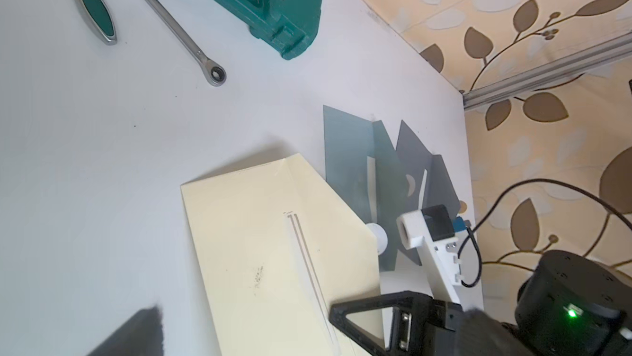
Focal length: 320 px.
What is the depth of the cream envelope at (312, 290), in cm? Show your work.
Real size ~ 16.1 cm
Opposite edges: (212, 315), (378, 274)
Size in pixels = sqrt((378 - 212)**2 + (315 - 274)**2) = 171 px
Distance = focal length * real size / size in pixels = 320 * 16.1 / 171 = 30.1 cm
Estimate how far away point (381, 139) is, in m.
0.50
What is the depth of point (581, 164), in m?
0.66
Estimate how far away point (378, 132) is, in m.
0.51
